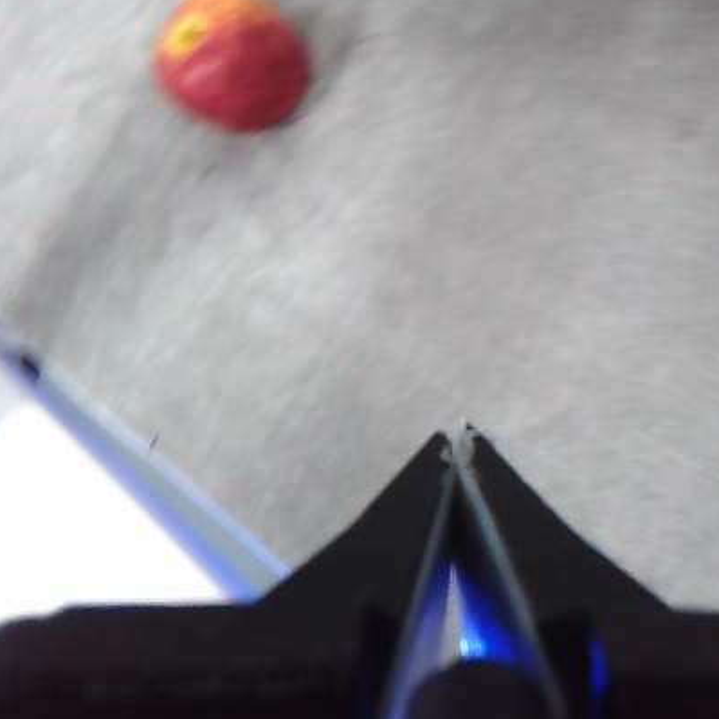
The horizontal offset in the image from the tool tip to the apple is 115 mm to the left.
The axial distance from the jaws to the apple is 303 mm.
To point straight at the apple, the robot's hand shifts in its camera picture up.
